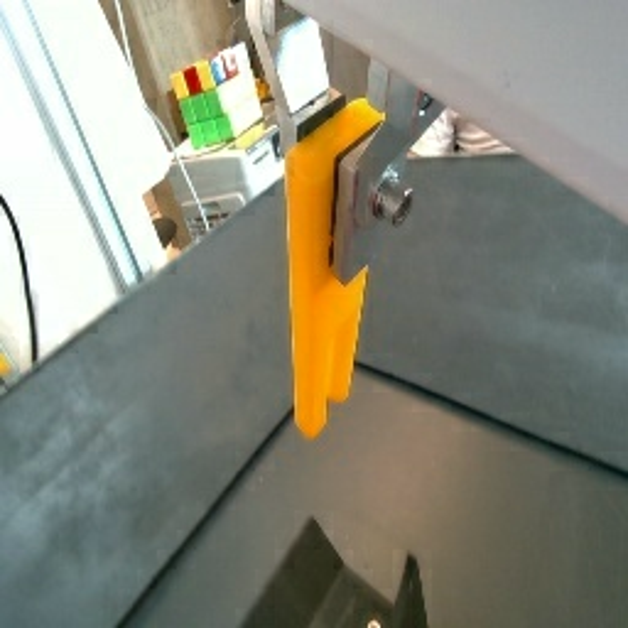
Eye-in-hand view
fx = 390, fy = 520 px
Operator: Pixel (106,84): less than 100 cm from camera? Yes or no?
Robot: yes
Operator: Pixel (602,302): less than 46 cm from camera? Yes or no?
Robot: yes
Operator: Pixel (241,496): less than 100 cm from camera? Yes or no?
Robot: yes
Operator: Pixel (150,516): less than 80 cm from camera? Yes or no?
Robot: yes
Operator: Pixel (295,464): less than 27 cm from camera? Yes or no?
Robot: no
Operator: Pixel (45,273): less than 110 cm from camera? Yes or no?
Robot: yes
